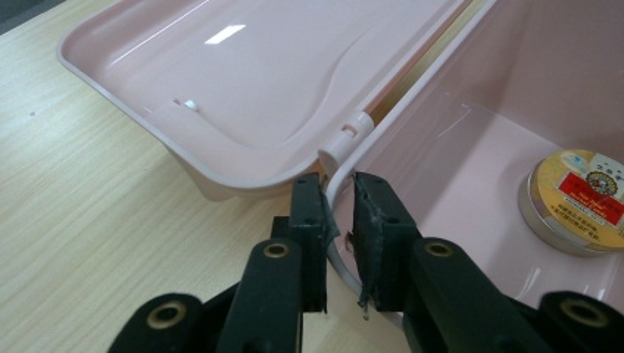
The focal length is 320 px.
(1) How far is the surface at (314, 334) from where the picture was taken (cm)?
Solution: about 19.2 centimetres
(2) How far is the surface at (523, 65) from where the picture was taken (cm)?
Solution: about 22.8 centimetres
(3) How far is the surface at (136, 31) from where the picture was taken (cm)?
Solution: about 19.3 centimetres
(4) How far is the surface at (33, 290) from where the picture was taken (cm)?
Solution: about 20.3 centimetres
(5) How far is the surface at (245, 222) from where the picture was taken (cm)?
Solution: about 22.4 centimetres
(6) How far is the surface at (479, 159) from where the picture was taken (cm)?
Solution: about 24.5 centimetres
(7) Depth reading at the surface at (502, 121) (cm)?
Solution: about 25.9 centimetres
